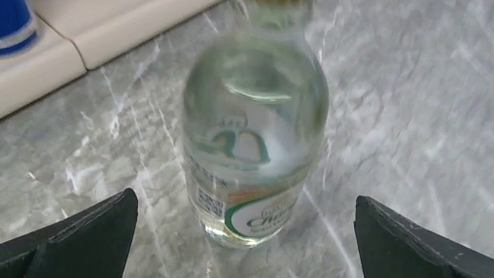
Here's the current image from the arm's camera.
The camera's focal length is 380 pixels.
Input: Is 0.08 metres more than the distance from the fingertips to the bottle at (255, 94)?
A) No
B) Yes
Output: B
